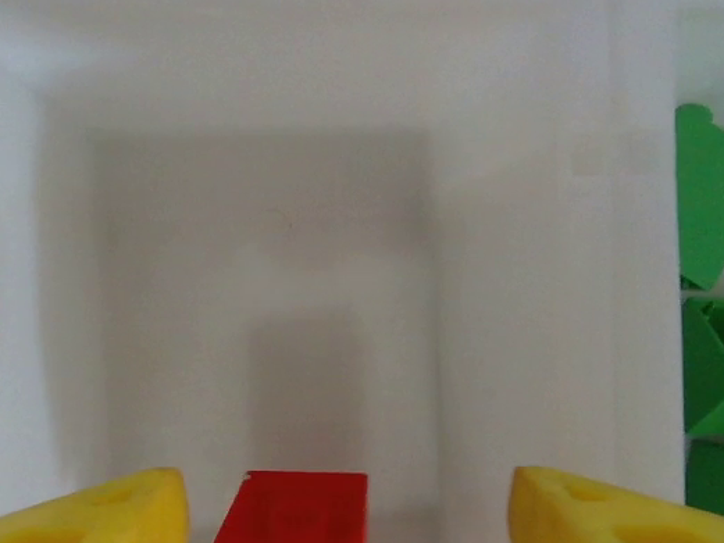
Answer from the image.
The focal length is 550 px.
> From where this photo was taken, how far away is pixel (599, 520) in meters? Return JSON.
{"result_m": 0.070}
> From where this photo was taken, how far away is pixel (370, 247) in meters? Return JSON.
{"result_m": 0.167}
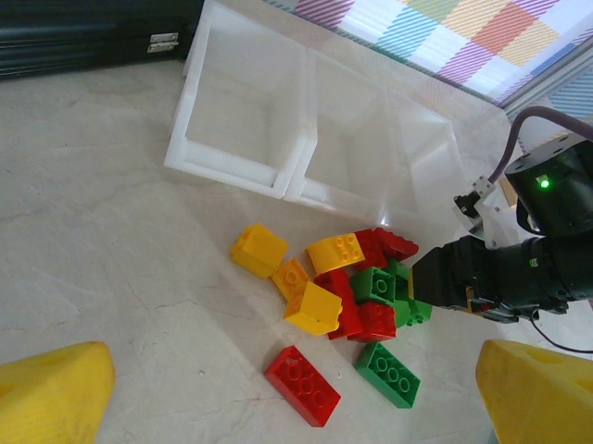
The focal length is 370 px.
> From where this photo was taken, how far away is pixel (533, 404) in meters? Return JSON.
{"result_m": 0.073}
> From where this photo was taken, how far away is pixel (30, 142) in meters? Return JSON.
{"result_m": 0.302}
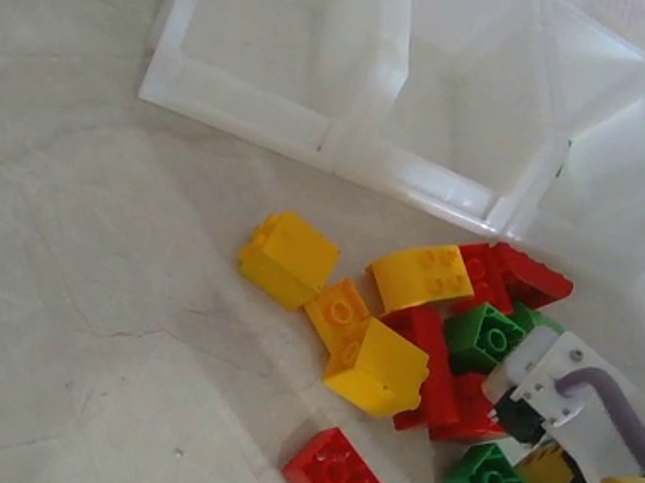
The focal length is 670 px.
> From where this photo was taken, how far away is pixel (466, 71) in meters? Return JSON.
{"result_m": 0.531}
> From where this photo was taken, how far away is pixel (483, 449) in meters? Return JSON.
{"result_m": 0.381}
